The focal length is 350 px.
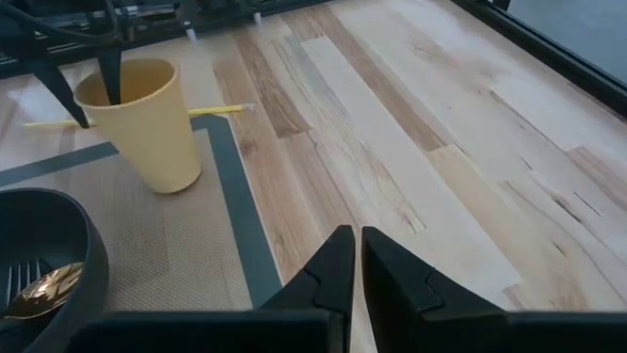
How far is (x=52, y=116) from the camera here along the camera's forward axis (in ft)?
1.475

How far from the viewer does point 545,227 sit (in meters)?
0.289

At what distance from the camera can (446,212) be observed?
0.307 metres

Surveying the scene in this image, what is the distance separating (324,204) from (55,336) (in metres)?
0.213

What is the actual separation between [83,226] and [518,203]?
0.364m

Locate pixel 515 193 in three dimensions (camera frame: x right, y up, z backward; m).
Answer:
(0.190, -0.016, -0.314)

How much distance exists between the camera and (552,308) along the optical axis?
0.245 m

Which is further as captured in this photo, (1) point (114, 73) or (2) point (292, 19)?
(2) point (292, 19)

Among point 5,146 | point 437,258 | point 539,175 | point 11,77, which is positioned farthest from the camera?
point 11,77

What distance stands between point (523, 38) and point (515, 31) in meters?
0.017

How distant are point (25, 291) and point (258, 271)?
0.566 feet

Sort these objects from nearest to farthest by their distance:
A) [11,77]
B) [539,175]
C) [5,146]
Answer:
[539,175]
[5,146]
[11,77]

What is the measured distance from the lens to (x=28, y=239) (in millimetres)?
287

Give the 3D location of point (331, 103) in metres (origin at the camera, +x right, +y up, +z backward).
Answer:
(0.022, 0.088, -0.422)

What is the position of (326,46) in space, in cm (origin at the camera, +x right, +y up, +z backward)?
(2.0, 19.2, -51.0)

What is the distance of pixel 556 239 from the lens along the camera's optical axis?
0.921 feet

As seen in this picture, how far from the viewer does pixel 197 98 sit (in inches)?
17.77

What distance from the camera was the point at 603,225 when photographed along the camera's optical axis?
28.5cm

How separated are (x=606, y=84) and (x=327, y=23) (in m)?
0.384

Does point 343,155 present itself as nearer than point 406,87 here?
Yes

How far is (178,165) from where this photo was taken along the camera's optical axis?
324 millimetres

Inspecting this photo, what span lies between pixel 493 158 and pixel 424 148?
69mm

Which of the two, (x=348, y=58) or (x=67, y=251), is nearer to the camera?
(x=67, y=251)
